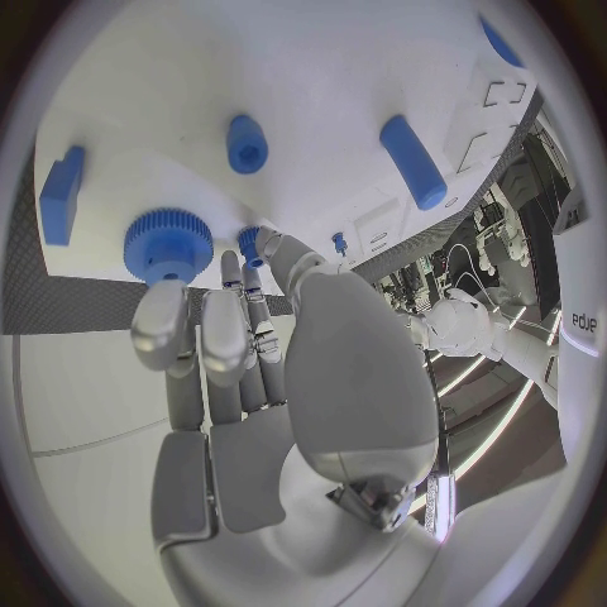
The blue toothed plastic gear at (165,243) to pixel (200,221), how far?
Around 0.025 m
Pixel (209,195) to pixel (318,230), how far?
Around 0.108 m
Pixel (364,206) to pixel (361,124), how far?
Around 0.098 m
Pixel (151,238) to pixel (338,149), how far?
Around 0.108 m
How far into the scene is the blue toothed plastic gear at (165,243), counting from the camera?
Around 0.080 m
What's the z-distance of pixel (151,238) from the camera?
Around 0.072 m
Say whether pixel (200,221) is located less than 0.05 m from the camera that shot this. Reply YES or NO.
NO
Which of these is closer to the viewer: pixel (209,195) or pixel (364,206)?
Pixel (209,195)
